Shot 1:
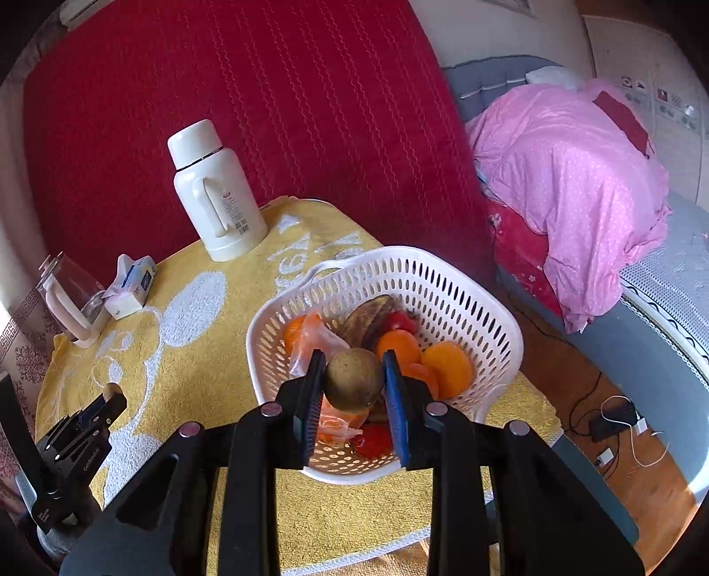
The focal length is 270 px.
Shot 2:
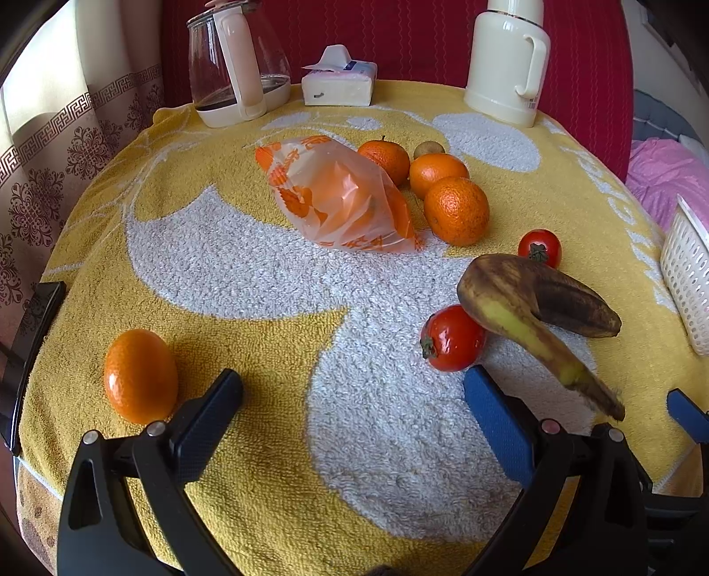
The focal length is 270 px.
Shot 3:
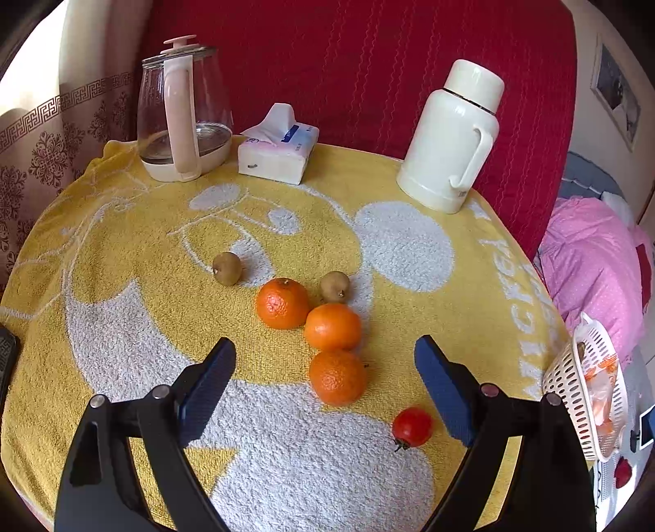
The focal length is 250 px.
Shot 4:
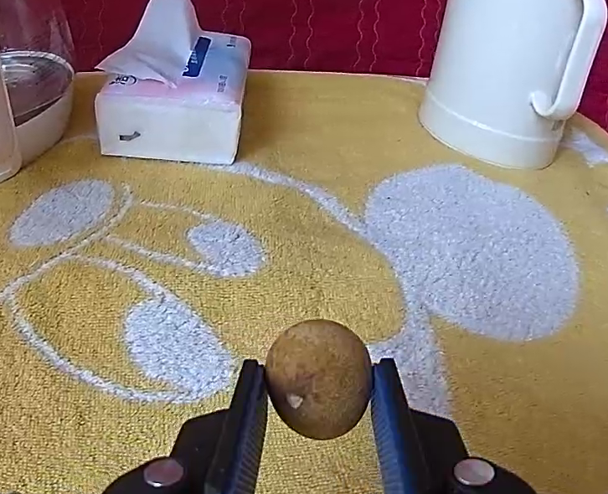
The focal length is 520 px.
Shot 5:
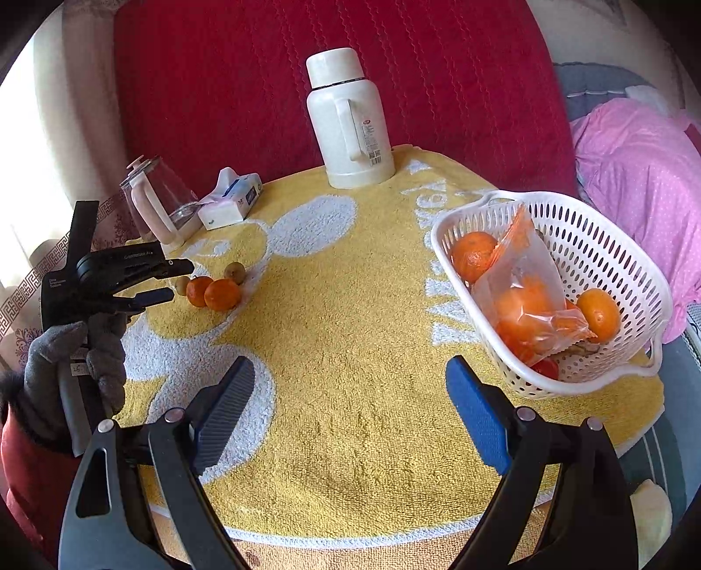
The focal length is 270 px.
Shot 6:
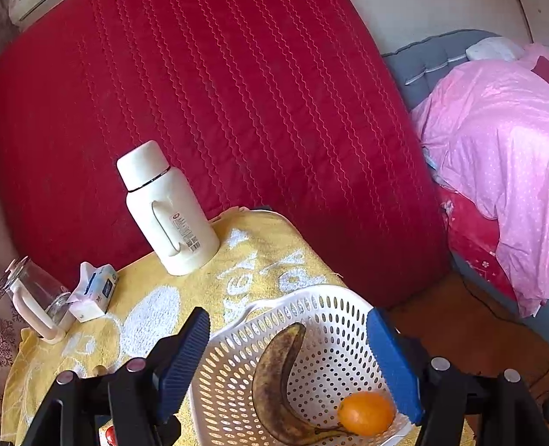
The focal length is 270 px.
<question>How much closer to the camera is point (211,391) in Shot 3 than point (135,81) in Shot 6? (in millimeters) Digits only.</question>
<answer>685</answer>
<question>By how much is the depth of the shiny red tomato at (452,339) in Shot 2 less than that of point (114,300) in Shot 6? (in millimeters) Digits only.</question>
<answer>388</answer>
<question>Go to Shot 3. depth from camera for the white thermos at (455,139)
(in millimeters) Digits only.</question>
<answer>277</answer>
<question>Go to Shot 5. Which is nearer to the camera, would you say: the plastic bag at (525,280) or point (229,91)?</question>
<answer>plastic bag at (525,280)</answer>
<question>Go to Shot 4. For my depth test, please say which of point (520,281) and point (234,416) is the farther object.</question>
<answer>point (520,281)</answer>
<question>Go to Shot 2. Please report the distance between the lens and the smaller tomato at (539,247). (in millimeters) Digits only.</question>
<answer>120</answer>
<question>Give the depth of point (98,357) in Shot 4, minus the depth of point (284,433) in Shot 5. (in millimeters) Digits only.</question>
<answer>31</answer>
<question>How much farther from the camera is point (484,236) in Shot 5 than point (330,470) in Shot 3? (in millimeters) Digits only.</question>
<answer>51</answer>
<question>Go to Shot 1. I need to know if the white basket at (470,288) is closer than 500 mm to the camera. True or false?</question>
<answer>true</answer>
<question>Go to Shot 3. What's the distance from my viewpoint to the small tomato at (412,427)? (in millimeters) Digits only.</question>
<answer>132</answer>
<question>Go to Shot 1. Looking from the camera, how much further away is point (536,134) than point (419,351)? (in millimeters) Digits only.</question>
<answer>514</answer>
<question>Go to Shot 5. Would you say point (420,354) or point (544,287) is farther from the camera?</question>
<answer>point (420,354)</answer>
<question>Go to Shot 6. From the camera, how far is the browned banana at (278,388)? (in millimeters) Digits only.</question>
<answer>201</answer>
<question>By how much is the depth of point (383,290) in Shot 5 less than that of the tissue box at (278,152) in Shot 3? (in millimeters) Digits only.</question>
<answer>47</answer>
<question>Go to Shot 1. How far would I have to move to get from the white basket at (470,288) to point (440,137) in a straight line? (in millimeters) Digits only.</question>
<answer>926</answer>
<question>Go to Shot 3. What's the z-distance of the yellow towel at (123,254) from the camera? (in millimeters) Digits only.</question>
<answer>192</answer>
